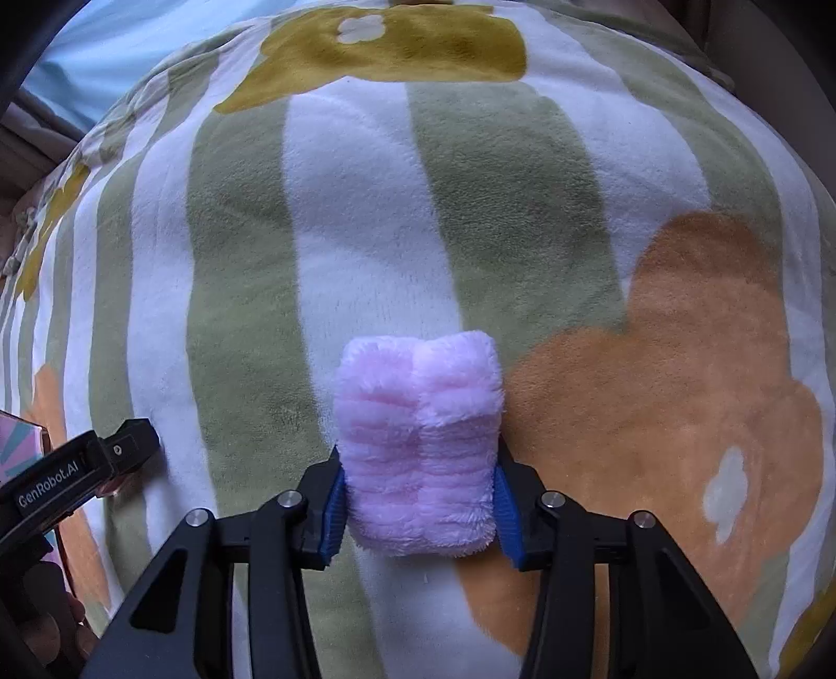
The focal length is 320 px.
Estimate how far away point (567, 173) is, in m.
0.111
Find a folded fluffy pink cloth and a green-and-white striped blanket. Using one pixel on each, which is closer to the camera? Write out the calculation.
Folded fluffy pink cloth: pixel (418, 444), depth ≈ 9.1 cm
Green-and-white striped blanket: pixel (471, 209), depth ≈ 12.3 cm
Comparison: 9.1 < 12.3
Closer: folded fluffy pink cloth
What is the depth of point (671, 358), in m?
0.109
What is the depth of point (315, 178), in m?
0.130
